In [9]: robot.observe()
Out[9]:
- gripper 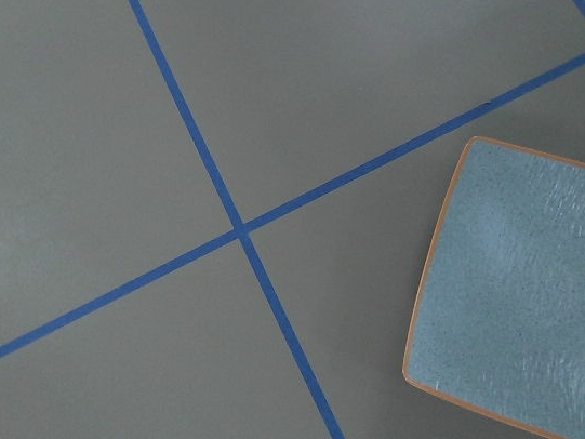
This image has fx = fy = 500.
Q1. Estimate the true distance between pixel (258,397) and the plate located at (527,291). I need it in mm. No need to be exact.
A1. 245 mm

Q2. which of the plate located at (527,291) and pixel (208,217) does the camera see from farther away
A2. pixel (208,217)

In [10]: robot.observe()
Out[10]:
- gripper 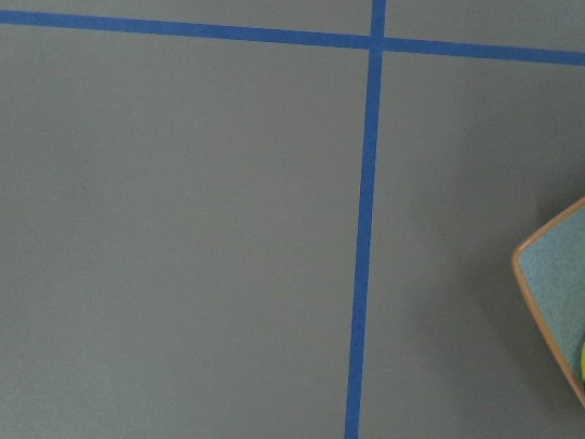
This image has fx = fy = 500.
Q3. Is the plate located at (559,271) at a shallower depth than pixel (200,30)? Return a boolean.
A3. true

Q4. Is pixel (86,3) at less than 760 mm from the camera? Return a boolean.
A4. true

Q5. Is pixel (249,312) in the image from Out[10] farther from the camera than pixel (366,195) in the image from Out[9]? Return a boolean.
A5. false

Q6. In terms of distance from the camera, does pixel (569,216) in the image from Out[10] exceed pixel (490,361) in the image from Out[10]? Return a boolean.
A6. false

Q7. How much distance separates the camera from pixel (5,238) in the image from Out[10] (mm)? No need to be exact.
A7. 370 mm

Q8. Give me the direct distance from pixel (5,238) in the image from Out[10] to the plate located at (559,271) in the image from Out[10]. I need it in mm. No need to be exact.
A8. 385 mm

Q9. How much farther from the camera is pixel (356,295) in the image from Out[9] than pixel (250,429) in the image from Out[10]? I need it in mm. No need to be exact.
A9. 91 mm

